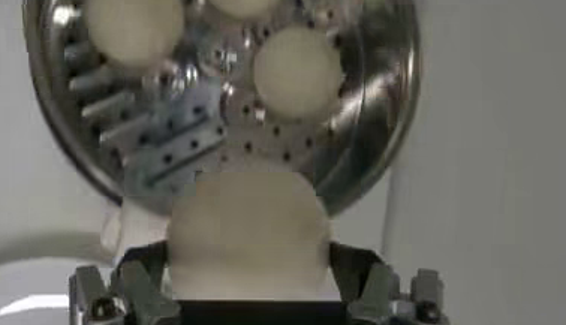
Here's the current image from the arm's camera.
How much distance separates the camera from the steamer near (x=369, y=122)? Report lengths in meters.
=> Approx. 0.393 meters
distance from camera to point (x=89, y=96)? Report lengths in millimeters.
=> Approx. 353 millimeters
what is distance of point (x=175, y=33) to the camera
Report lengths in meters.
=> Approx. 0.351 meters
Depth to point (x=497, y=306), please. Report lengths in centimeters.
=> Approx. 47.4 centimeters
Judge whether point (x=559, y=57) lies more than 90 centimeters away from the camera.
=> No
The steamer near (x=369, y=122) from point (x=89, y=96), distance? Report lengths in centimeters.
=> Approx. 21.6 centimeters
